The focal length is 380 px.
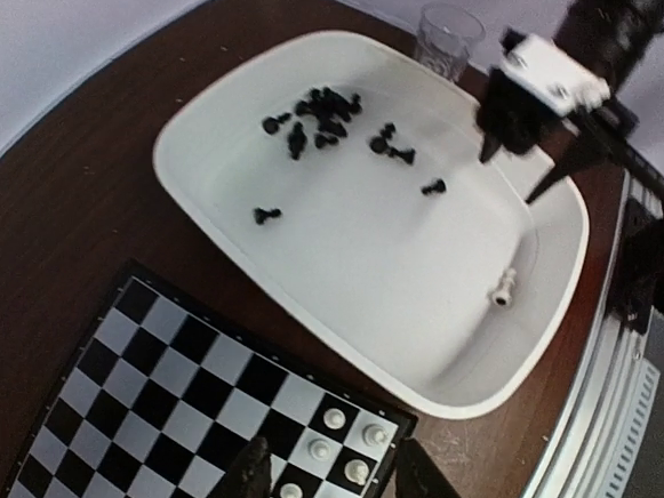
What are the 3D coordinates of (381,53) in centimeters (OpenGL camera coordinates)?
(5.2, 20.7, -37.0)

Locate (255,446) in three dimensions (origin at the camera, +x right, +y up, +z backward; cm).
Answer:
(-1.9, -4.8, -8.5)

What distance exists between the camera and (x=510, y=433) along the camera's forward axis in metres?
0.297

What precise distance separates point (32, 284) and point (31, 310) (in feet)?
0.087

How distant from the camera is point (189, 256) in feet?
1.105

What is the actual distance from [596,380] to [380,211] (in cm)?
29.4

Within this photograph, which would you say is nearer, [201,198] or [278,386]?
[278,386]

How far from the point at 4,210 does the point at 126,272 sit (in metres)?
0.209

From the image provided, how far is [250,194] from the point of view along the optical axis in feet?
1.206

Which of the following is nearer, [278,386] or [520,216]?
[278,386]

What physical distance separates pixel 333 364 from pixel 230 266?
12.5 centimetres

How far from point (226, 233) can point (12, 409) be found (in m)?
0.276

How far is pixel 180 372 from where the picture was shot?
0.278 metres

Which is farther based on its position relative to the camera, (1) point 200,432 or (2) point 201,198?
(2) point 201,198

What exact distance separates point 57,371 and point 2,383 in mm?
72

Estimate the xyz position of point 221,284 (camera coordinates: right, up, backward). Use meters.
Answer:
(-0.098, -0.031, -0.329)

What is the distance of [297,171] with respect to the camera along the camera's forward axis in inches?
15.13

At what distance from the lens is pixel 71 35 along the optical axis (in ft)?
1.271

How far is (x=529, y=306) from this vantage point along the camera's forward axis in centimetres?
31.1

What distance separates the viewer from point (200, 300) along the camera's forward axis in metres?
0.321

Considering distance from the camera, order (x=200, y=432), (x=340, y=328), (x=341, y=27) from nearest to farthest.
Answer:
(x=200, y=432) < (x=340, y=328) < (x=341, y=27)

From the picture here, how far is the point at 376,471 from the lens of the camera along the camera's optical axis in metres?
0.262

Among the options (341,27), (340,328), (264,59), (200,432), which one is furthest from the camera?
(341,27)
